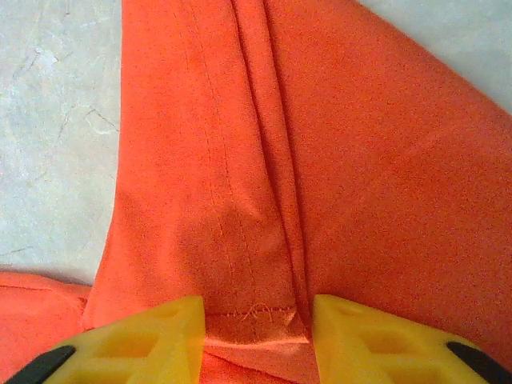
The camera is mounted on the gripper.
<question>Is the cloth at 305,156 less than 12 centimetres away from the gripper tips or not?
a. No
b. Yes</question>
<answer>b</answer>
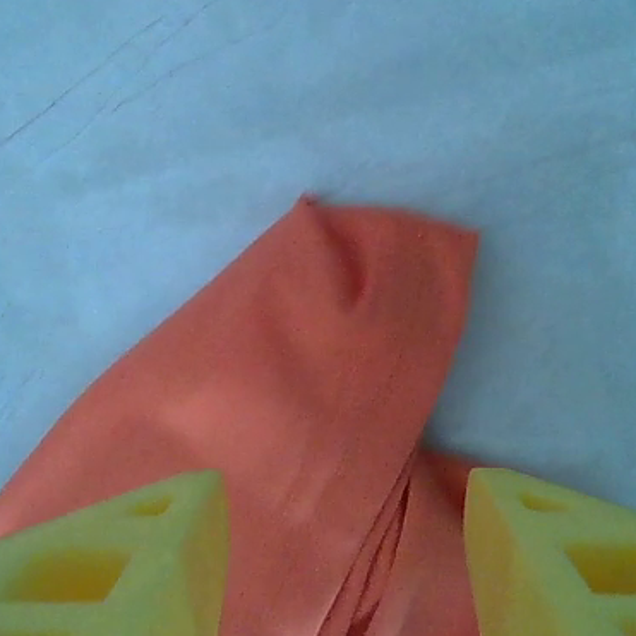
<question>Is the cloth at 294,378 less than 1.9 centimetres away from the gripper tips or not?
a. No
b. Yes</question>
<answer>a</answer>
